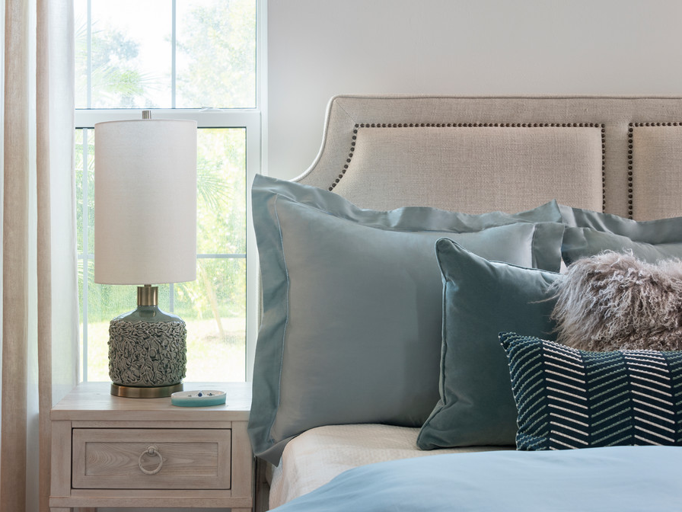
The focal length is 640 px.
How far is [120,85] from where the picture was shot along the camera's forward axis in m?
2.10

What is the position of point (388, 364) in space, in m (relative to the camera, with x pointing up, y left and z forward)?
(-0.24, -0.10, 1.40)

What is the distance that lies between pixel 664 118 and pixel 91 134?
1779mm

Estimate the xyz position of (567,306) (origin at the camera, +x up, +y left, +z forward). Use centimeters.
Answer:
(-10, -44, 127)

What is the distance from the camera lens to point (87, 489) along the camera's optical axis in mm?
1552

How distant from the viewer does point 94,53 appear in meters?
2.09

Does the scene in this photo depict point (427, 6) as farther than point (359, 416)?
Yes

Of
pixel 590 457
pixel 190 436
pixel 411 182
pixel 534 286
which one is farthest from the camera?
pixel 411 182

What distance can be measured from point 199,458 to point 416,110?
1137 millimetres

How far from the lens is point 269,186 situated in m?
1.64

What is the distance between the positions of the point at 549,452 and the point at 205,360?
142 centimetres

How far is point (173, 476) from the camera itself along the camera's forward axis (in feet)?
5.10

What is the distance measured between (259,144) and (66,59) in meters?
0.63

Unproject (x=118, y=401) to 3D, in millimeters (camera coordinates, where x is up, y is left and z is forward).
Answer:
(-370, 569, 1635)

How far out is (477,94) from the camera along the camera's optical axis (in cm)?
198

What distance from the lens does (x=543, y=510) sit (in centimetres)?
72

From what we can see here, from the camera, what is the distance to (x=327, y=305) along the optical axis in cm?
144

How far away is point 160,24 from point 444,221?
1182 millimetres

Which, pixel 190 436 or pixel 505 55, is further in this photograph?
pixel 505 55

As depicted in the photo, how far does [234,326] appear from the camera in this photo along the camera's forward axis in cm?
211

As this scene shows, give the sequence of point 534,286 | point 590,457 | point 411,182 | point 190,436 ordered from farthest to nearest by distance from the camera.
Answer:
point 411,182, point 190,436, point 534,286, point 590,457

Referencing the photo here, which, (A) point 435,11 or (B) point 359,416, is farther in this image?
(A) point 435,11

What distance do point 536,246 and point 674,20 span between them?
1.06 m
